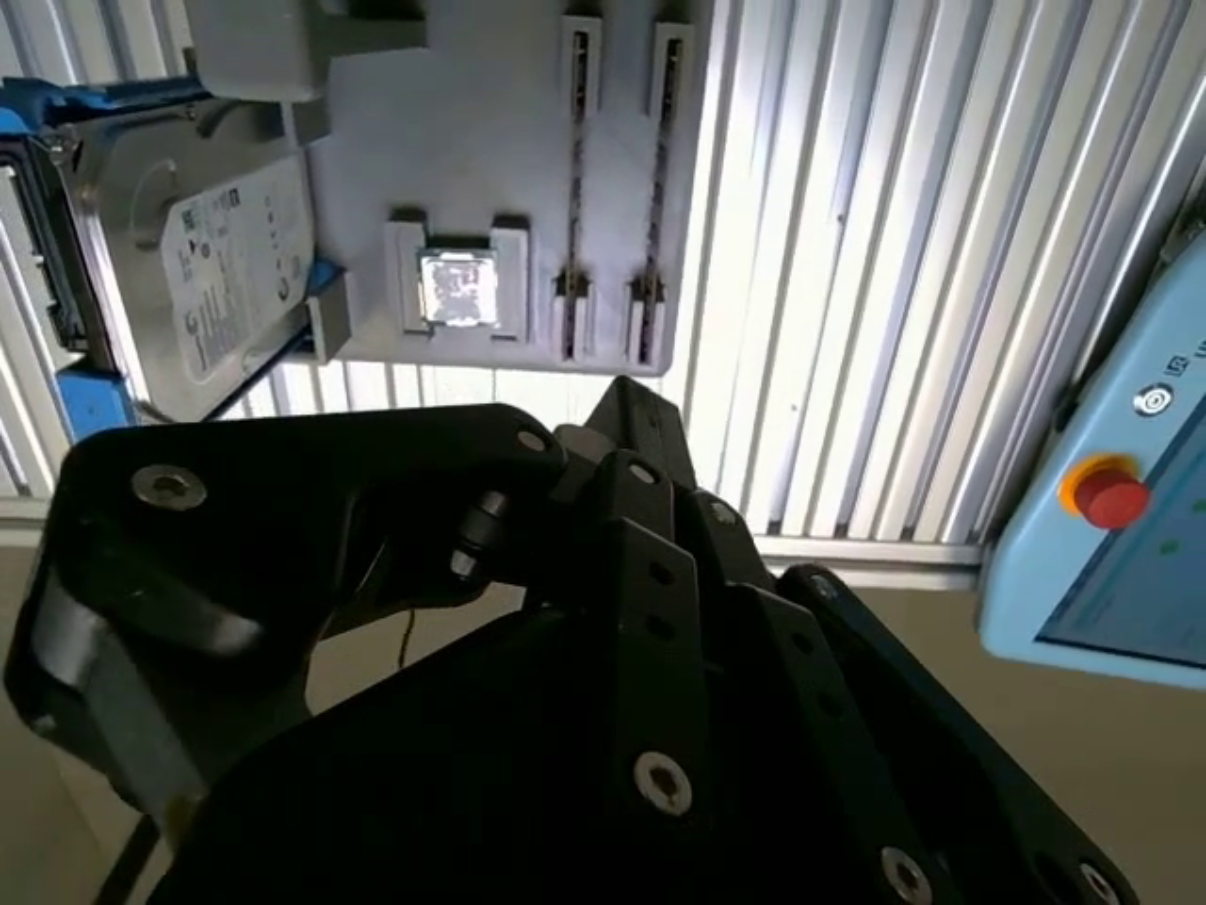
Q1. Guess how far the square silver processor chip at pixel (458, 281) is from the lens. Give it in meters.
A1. 0.345 m

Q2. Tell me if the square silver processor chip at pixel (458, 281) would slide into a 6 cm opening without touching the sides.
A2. yep

